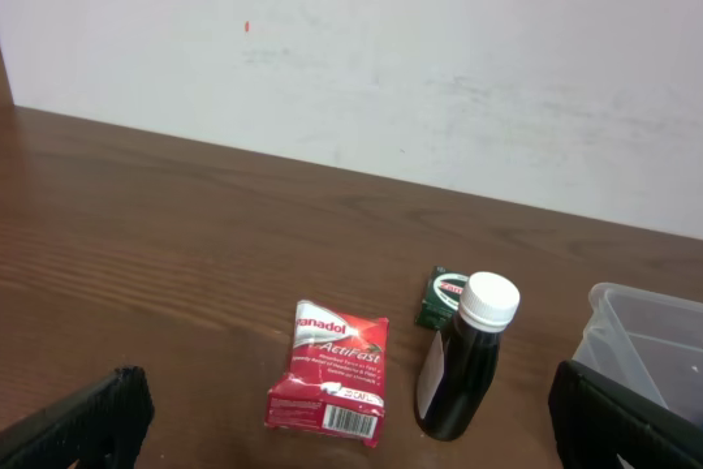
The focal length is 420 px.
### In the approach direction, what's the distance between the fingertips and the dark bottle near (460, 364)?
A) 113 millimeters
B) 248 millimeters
A) 113 millimeters

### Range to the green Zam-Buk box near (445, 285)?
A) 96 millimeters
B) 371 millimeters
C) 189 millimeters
B) 371 millimeters

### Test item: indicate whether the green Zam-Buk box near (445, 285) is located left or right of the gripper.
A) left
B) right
B) right

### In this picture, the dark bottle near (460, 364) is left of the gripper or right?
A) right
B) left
A) right

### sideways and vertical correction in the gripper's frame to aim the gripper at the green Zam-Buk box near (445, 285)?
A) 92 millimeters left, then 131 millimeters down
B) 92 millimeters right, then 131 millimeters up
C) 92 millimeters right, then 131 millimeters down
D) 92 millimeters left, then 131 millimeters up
C) 92 millimeters right, then 131 millimeters down

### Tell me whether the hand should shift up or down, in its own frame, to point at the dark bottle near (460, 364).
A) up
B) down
B) down

